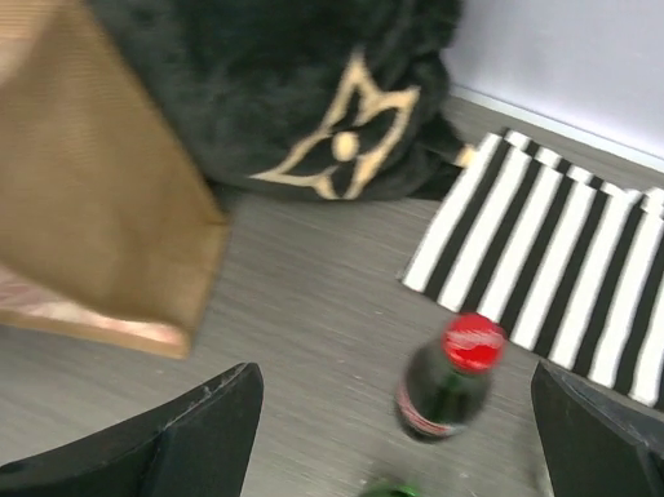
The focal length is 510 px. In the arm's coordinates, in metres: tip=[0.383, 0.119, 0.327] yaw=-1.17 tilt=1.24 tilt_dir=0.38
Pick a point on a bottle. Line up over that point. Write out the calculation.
Bottle: at (442, 394)
Where the gripper would land: (384, 461)
Offset right in the picture ~ 0.029 m
Offset up in the picture ~ 0.020 m
Picture right, in the arm's axes = (cos(yaw), sin(yaw)) = (cos(-1.17), sin(-1.17)) = (0.390, -0.921)
Picture up, in the arm's axes = (-sin(yaw), cos(yaw)) = (0.921, 0.390)
Move = offset right * picture right + offset up * picture up = 0.029 * (0.390, -0.921) + 0.020 * (0.921, 0.390) = (0.030, -0.019) m
Goal = tip + move = (0.383, 0.119) + (0.030, -0.019) = (0.413, 0.100) m
Length of the move = sqrt(0.030**2 + (-0.019)**2) = 0.036 m
Lined up to begin with (within 0.02 m)? 0.036 >= 0.02, so no
